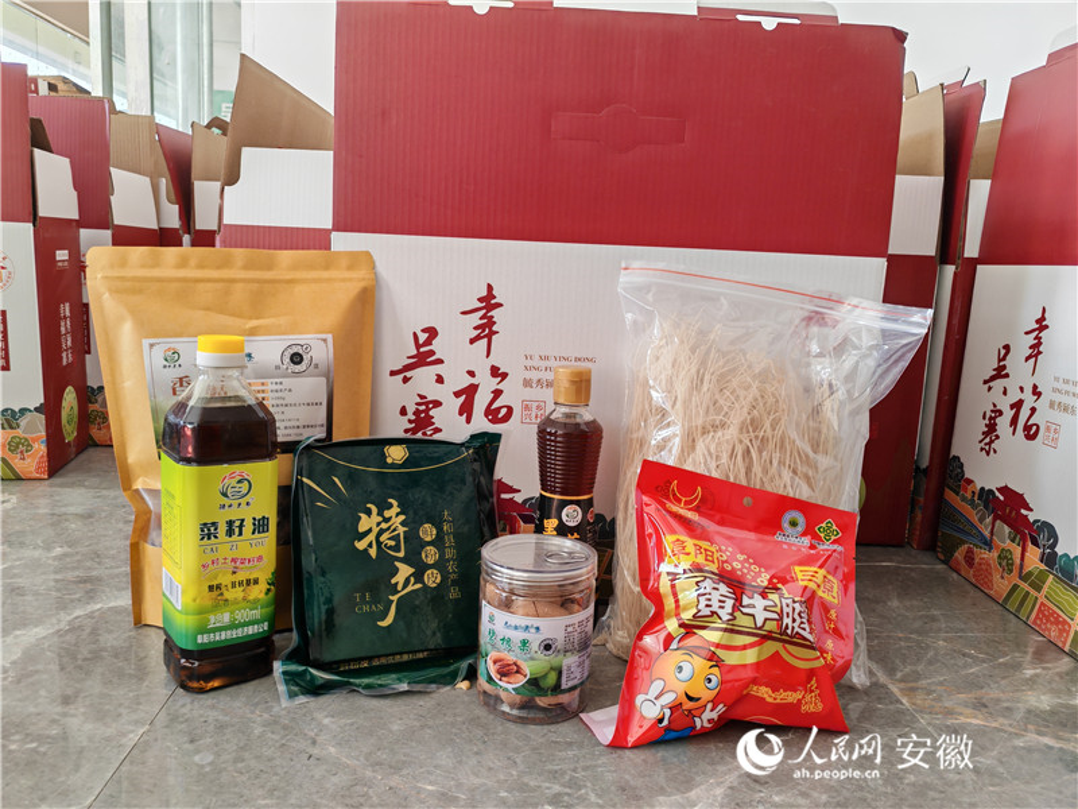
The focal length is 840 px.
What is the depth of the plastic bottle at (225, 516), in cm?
64.4
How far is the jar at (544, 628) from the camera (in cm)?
63.2
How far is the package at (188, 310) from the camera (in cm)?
74.3
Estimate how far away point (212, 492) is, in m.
0.608
